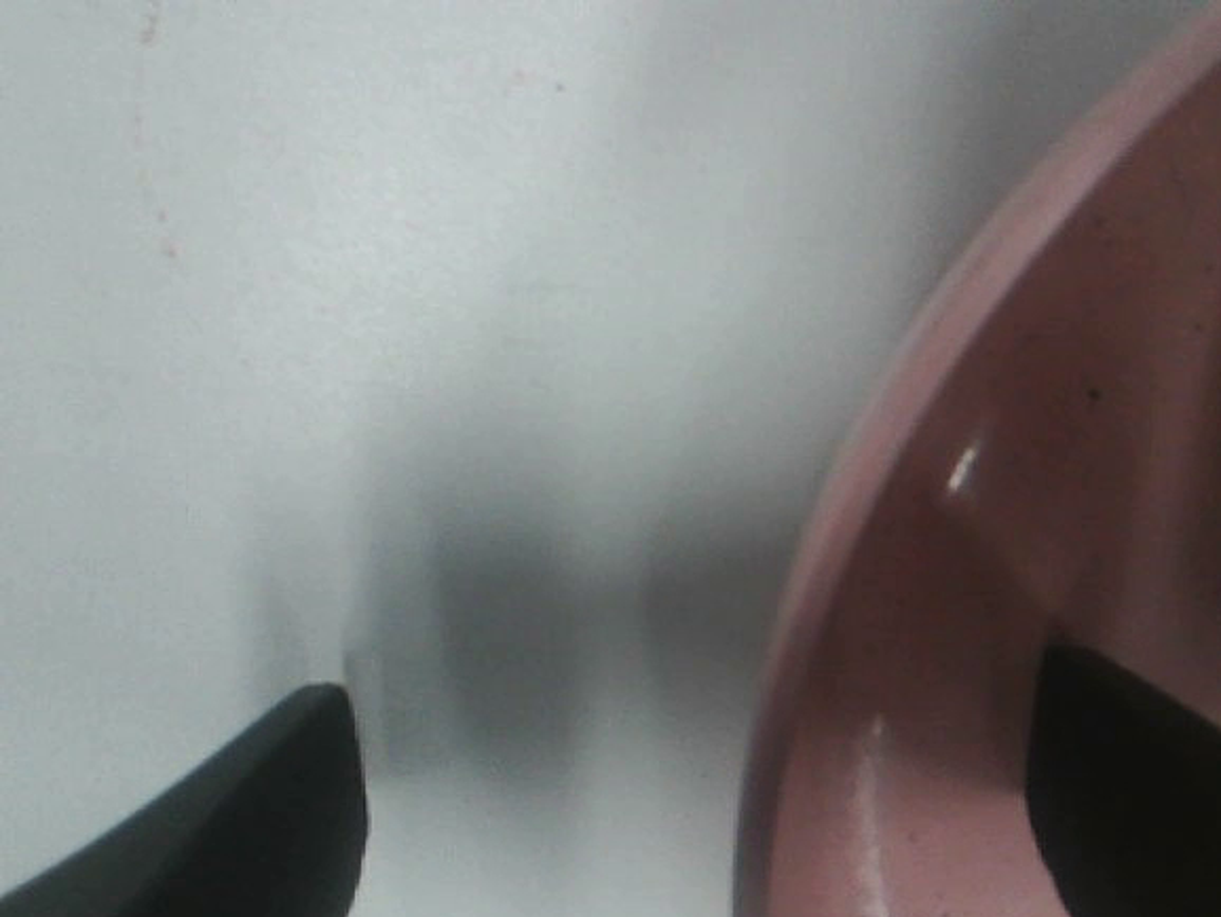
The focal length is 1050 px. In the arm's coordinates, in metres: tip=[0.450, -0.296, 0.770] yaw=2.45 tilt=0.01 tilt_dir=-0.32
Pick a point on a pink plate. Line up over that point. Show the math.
Pink plate: at (848, 613)
Where the gripper would land: (716, 768)
Offset right in the picture ≈ 0.014 m
Offset up in the picture ≈ 0.022 m
Picture right, in the arm's axes = (cos(yaw), sin(yaw)) = (cos(2.45), sin(2.45)) = (-0.770, 0.638)
Picture up, in the arm's axes = (-sin(yaw), cos(yaw)) = (-0.638, -0.770)
Move = offset right · picture right + offset up · picture up = 0.014 · (-0.770, 0.638) + 0.022 · (-0.638, -0.770) = (-0.025, -0.008) m
New position = tip + move = (0.450, -0.296) + (-0.025, -0.008) = (0.425, -0.304) m
Distance to move = √((-0.025)² + (-0.008)²) = 0.026 m
Lined up before moving (within 0.02 m)? 0.026 ≥ 0.02, so no
